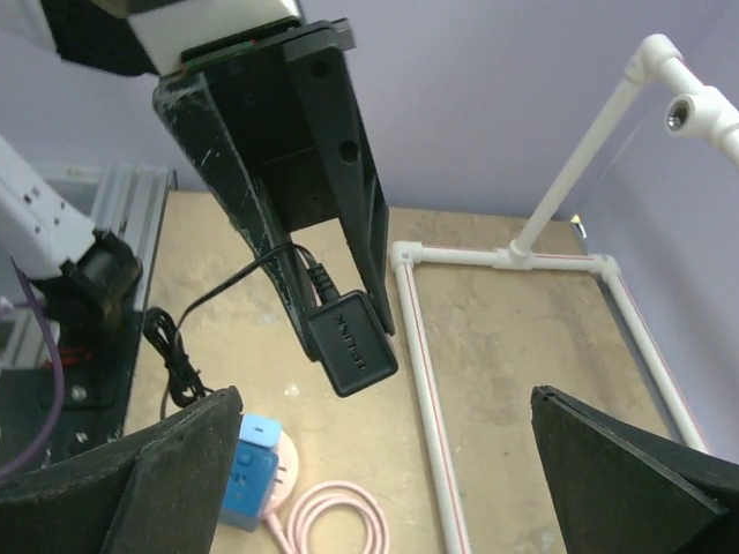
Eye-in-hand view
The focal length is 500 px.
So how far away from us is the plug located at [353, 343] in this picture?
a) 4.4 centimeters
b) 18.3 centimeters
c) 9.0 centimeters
b) 18.3 centimeters
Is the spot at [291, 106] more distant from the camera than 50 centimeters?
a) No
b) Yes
a) No
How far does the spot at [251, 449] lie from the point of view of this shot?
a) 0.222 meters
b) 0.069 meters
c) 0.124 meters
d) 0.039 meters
c) 0.124 meters
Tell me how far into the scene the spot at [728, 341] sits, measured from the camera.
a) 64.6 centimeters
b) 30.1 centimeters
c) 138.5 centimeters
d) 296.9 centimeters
a) 64.6 centimeters
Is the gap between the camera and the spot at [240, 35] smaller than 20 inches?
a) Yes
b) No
a) Yes
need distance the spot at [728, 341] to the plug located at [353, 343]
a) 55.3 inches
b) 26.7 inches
b) 26.7 inches
